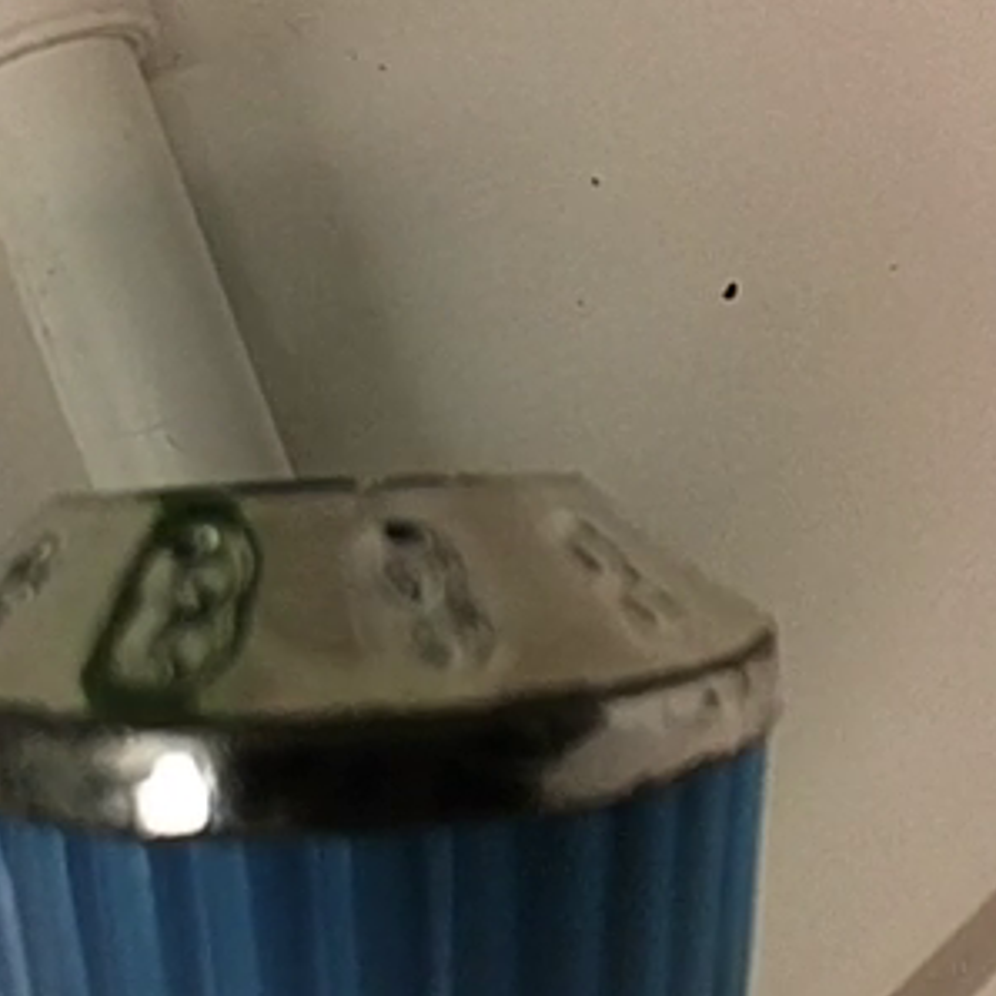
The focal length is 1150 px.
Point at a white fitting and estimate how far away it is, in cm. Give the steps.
Position in the image: (61, 128)
Edges: (29, 311), (204, 245)
Span in the image = √((204 - 29)² + (311 - 245)²) = 187 px
Real span ≈ 2.5 cm
Distance from the camera = focal length × real span / span in the image = 1150 × 2.5 / 187 = 15.4 cm
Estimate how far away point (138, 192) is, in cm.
14.6
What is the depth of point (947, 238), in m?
0.26
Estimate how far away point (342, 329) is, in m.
0.18
